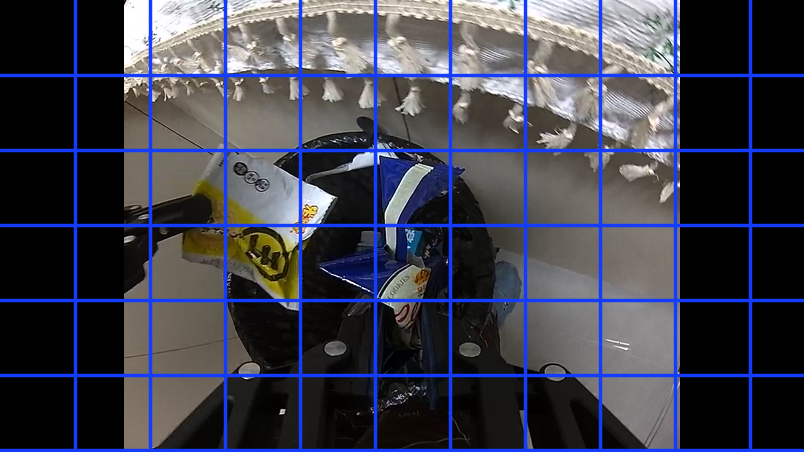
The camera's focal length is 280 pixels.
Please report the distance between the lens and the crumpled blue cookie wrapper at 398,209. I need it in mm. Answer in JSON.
{"result_mm": 114}

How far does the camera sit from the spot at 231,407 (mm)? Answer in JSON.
{"result_mm": 49}

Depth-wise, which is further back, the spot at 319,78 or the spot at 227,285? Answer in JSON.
{"result": "spot at 227,285"}

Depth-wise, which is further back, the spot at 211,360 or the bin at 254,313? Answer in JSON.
{"result": "spot at 211,360"}

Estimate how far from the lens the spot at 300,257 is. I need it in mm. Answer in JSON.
{"result_mm": 171}

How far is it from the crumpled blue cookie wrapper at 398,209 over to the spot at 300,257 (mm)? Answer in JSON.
{"result_mm": 90}

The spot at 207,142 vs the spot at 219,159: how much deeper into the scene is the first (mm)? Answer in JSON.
{"result_mm": 304}

